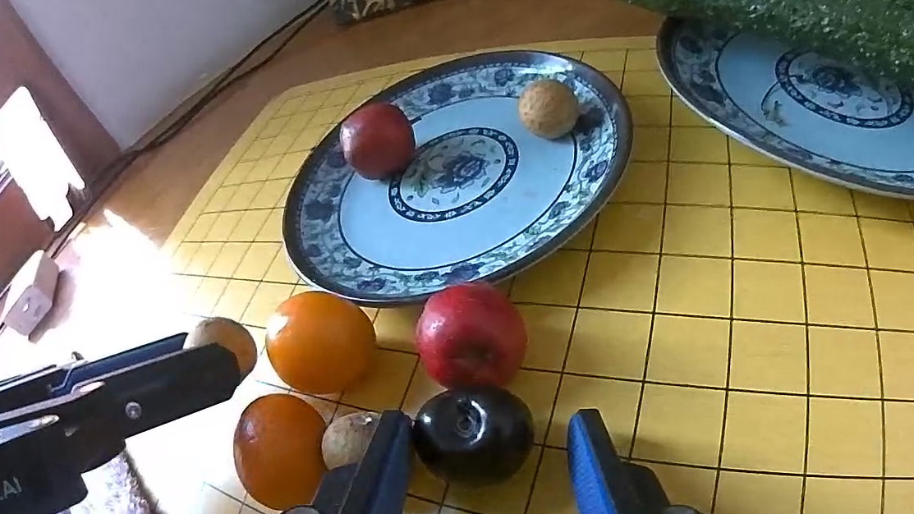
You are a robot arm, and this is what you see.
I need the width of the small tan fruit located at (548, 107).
24 millimetres
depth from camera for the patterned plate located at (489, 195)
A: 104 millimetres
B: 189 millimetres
B
